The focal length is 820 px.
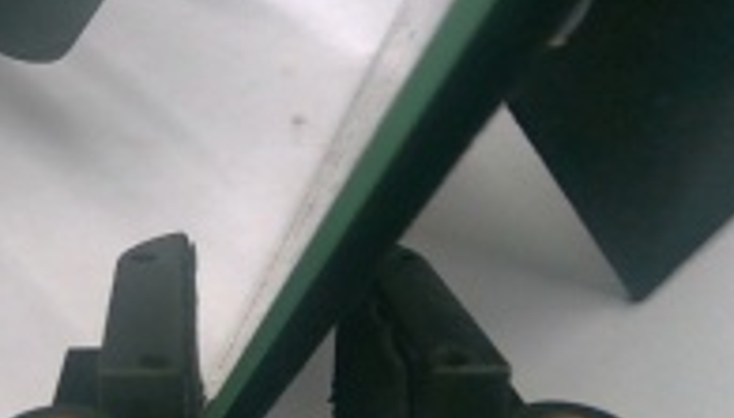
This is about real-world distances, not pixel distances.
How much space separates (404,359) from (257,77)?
159 millimetres

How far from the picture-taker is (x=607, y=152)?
0.16 meters

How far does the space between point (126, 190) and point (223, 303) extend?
0.04m

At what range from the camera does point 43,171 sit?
0.623 ft

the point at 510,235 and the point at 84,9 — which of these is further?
the point at 510,235

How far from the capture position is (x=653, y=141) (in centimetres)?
16.3

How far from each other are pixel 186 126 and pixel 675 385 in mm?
125

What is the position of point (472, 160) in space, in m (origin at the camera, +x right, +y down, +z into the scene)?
(0.025, -0.012, 0.214)

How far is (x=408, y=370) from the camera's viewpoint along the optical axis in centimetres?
7.7

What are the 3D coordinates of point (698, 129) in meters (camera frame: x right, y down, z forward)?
(0.058, -0.014, 0.163)

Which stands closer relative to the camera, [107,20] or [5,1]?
[5,1]

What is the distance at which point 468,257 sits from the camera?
192mm

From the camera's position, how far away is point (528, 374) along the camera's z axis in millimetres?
174

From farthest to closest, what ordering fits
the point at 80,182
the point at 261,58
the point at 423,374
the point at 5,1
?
the point at 261,58 > the point at 80,182 > the point at 5,1 > the point at 423,374

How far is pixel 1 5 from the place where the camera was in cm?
16.1

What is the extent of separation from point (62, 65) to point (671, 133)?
0.493ft

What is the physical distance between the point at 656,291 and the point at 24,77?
165mm

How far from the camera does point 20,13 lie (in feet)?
0.53

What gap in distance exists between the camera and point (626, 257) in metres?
0.18

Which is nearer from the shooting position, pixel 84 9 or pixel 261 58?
pixel 84 9

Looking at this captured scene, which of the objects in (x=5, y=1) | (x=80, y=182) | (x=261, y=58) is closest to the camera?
(x=5, y=1)

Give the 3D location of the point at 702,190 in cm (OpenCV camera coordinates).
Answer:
(6.3, -0.3, 17.4)

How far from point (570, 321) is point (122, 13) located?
150 millimetres
